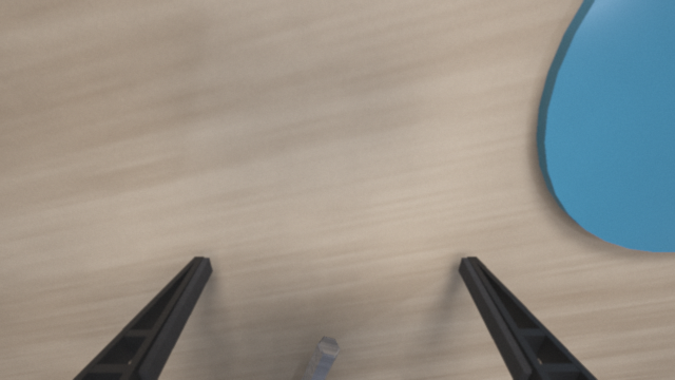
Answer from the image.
farther one between the surface at <152, 160> and the surface at <214, 318>:
surface at <214, 318>
the surface at <68, 190> camera depth (cm):
9.3
the surface at <504, 68> observed depth (cm):
7.5
est. distance the surface at <214, 318> to the surface at <158, 225> (cm):
4.4
camera depth of the surface at <269, 175> (cm):
8.9
the surface at <504, 68> to the surface at <68, 190> dist (cm):
13.0
